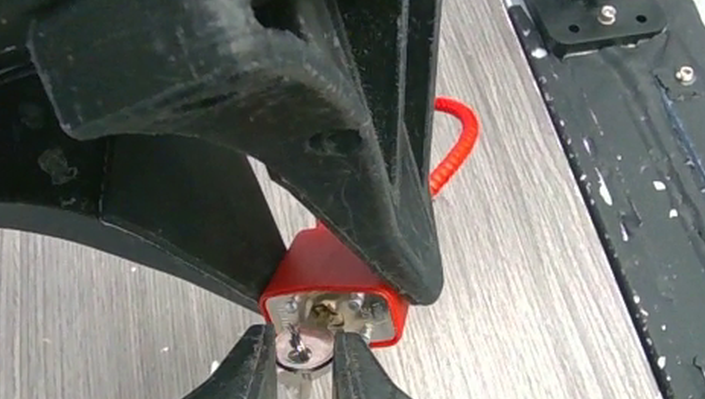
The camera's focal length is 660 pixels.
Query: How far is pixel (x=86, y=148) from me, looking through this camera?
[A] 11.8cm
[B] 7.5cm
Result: A
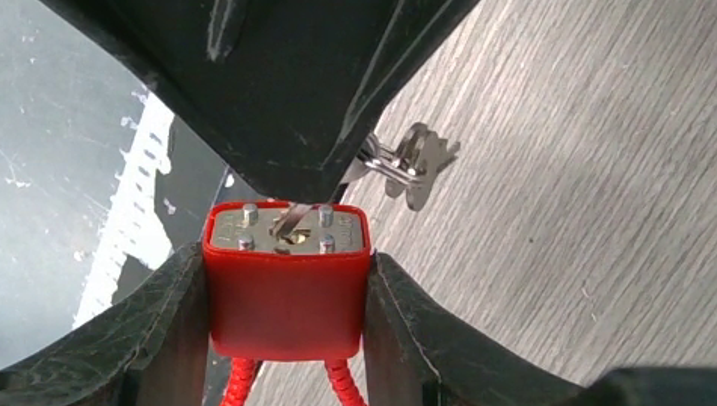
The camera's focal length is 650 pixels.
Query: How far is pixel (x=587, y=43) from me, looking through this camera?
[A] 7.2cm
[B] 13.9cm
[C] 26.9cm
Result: C
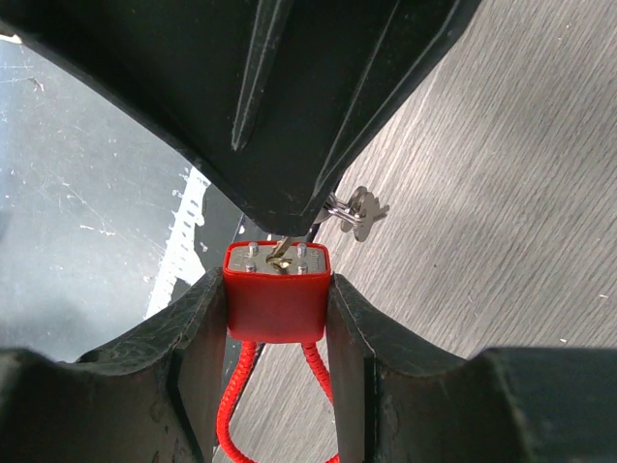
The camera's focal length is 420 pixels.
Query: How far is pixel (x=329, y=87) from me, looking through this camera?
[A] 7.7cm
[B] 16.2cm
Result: A
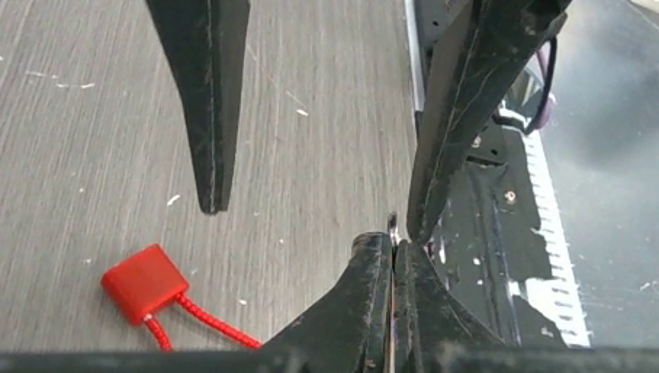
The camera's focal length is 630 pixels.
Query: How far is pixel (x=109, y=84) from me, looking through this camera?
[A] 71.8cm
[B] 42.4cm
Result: B
